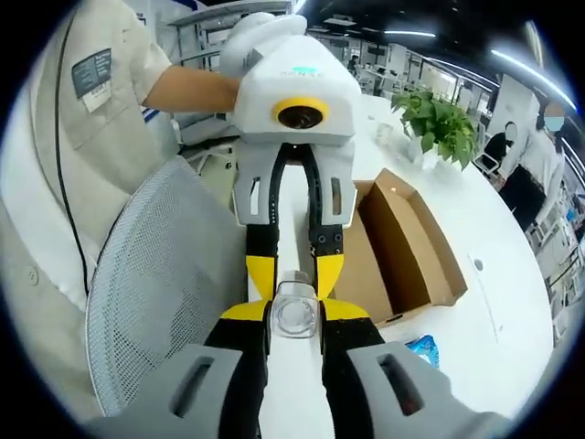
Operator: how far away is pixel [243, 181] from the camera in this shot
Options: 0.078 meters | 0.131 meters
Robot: 0.131 meters
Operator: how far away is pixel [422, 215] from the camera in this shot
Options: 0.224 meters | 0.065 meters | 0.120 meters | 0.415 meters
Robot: 0.415 meters
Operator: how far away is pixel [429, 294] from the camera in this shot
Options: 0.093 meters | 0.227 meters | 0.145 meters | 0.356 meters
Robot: 0.227 meters
